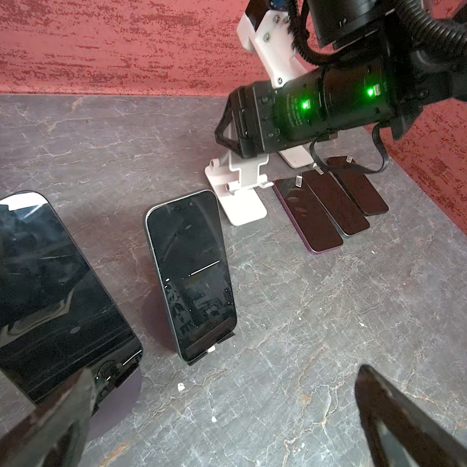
Input: how far forward along the approach axis is the phone near (192, 275) relative to the finger tips
Tell me briefly.
Output: About 0.133 meters, forward only.
Input: Should the TCP slide left or right to align with the phone near (192, 275)? Tell me briefly.
Output: Left, that's it.
